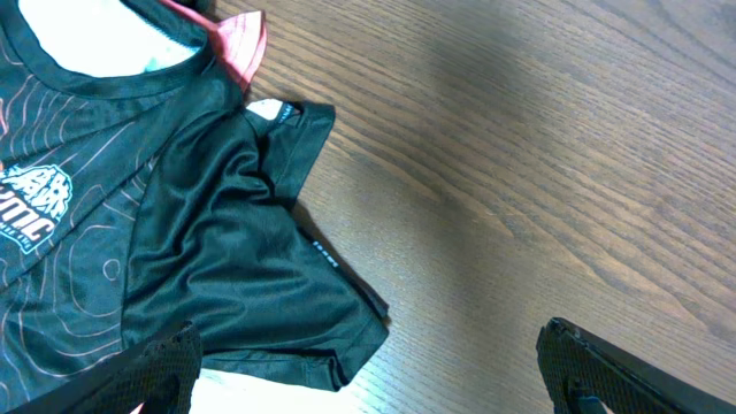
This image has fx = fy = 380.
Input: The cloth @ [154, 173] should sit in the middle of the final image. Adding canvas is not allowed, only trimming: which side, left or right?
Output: Right
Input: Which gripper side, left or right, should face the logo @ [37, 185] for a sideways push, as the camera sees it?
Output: Left
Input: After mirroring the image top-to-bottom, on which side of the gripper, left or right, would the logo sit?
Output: Left
